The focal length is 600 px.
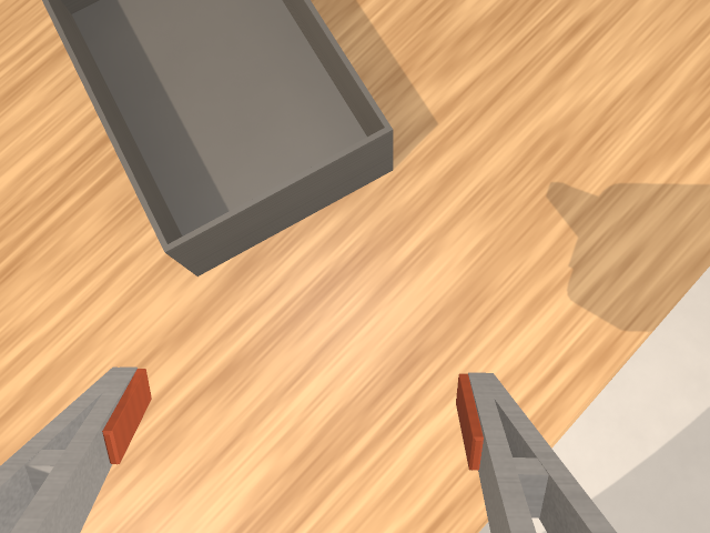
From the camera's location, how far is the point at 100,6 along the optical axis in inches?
16.03

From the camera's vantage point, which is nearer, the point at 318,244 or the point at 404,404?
the point at 404,404

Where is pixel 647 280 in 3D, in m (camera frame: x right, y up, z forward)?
(0.167, -0.008, 0.341)

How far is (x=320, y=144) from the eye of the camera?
1.218 ft

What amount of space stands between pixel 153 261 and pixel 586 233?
259 millimetres

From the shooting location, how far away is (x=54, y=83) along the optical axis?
0.398 meters

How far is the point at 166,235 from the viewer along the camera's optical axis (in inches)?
12.48

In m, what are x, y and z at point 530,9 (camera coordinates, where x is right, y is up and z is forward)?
(0.115, 0.168, 0.389)

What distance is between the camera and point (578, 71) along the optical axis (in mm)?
376

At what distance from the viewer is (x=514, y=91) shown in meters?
0.375

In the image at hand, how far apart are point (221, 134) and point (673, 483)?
0.878m

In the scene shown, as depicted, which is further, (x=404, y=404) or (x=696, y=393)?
(x=696, y=393)

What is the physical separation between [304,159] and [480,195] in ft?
0.362

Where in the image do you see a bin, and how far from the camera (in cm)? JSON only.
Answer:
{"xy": [225, 114], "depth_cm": 38.0}

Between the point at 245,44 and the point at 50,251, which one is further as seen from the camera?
the point at 245,44

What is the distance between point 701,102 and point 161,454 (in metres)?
0.383

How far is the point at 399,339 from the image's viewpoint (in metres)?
0.341

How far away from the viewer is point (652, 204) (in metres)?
0.352
